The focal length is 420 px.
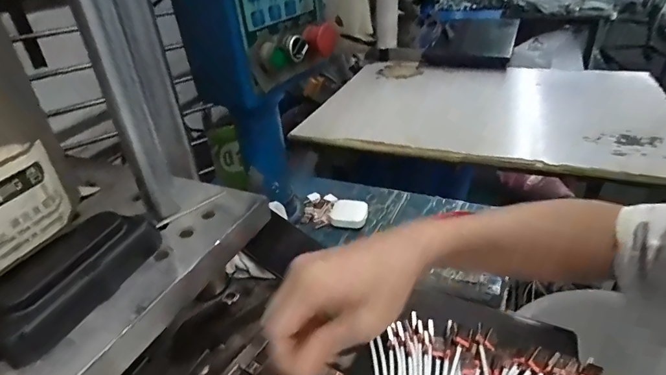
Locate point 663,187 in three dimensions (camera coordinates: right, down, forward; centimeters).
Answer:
(55.5, 0.1, 70.0)

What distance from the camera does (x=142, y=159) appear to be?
0.975 feet

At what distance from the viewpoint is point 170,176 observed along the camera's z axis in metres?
0.315

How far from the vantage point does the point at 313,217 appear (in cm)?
59.9

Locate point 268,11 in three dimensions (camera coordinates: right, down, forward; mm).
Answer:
(-71, -195, 460)

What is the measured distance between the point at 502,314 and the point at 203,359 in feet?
1.022

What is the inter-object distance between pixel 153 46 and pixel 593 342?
2.895ft

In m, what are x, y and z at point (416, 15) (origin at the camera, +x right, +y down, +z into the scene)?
(0.303, -0.624, 1.515)

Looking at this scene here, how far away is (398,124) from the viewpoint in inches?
56.64

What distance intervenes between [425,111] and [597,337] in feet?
2.580

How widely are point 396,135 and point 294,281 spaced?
1279mm

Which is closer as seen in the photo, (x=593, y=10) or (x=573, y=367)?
(x=573, y=367)

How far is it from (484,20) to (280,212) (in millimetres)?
1284

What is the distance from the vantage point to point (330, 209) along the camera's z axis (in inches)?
24.36

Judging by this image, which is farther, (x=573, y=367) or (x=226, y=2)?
(x=226, y=2)

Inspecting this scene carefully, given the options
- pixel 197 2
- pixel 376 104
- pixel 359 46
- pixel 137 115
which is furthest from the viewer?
pixel 376 104

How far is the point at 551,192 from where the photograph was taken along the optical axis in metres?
0.973

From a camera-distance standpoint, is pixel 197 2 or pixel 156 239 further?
pixel 197 2

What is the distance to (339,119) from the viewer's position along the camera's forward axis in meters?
1.566

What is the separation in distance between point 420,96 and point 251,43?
93.0 cm

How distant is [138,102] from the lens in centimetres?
28.2

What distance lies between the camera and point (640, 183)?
708 mm

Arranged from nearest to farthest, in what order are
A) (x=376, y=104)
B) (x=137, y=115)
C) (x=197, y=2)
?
(x=137, y=115) → (x=197, y=2) → (x=376, y=104)
